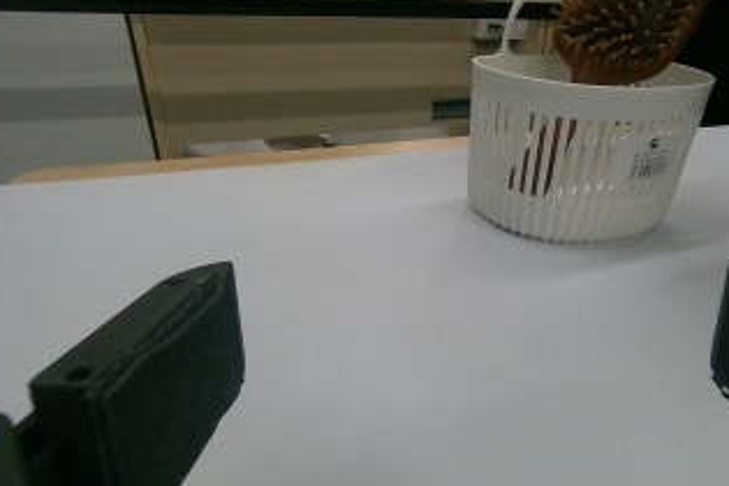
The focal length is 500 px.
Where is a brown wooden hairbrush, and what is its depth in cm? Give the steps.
Position in the image: (630, 12)
Edge pixels: (556, 28), (693, 28)
Apparent size = 693 − 556 = 137 px
Real size ≈ 8.0 cm
Distance from the camera = focal length × real size ÷ apparent size = 500 × 8.0 ÷ 137 = 29.2 cm
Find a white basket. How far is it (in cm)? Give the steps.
Position in the image: (579, 146)
Edge pixels: (473, 76), (686, 154)
Apparent size = √((686 − 473)² + (154 − 76)²) = 227 px
Real size ≈ 14.3 cm
Distance from the camera = focal length × real size ÷ apparent size = 500 × 14.3 ÷ 227 = 31.5 cm
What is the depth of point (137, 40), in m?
1.19
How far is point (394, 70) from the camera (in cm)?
148.5
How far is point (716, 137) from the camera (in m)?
0.57
